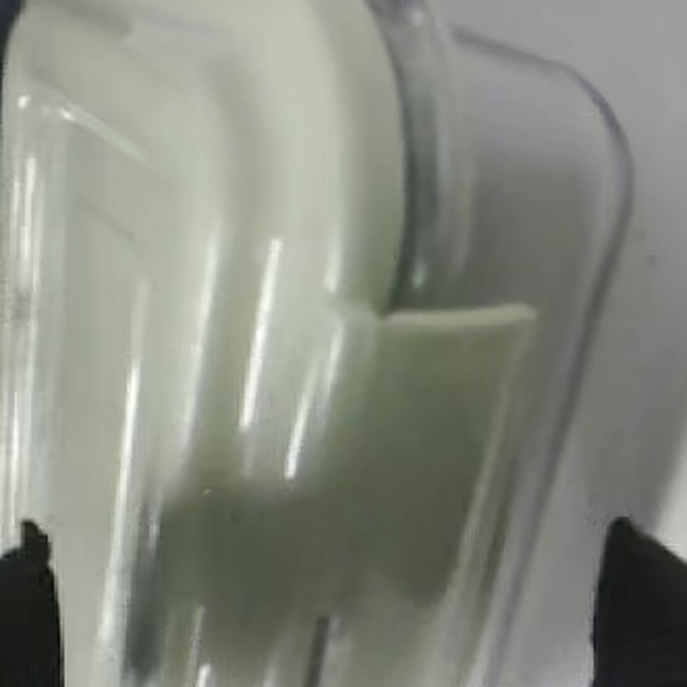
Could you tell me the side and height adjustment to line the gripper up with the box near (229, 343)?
Left by 1 cm / up by 3 cm

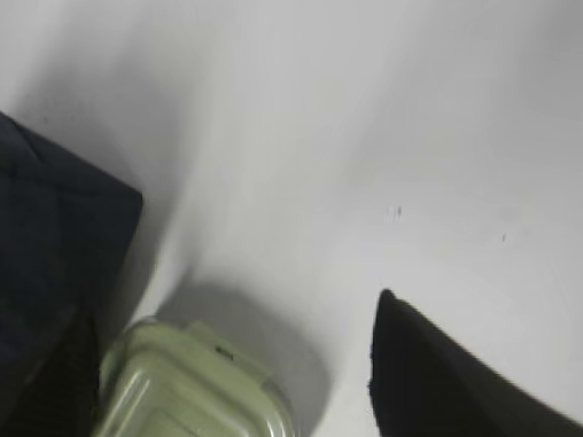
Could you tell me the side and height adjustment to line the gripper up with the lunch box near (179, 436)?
Left by 2 cm / down by 12 cm

